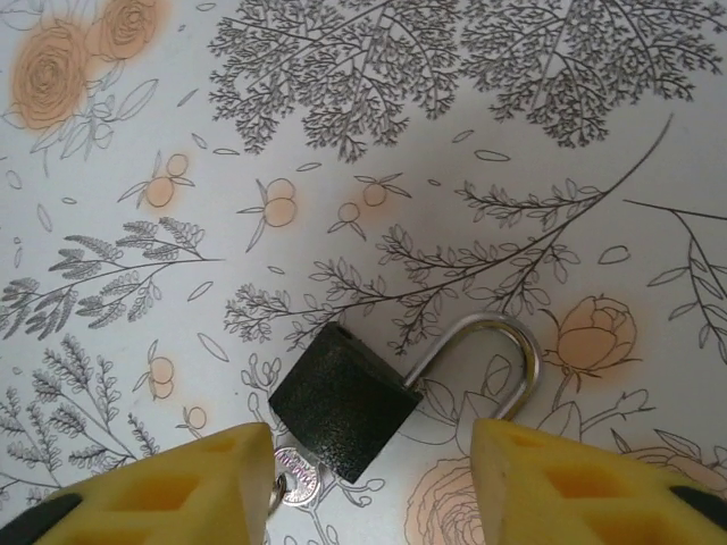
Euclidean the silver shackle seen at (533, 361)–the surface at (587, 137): 6 cm
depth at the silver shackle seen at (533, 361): 11 cm
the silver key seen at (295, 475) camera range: 13 cm
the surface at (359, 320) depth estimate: 12 cm
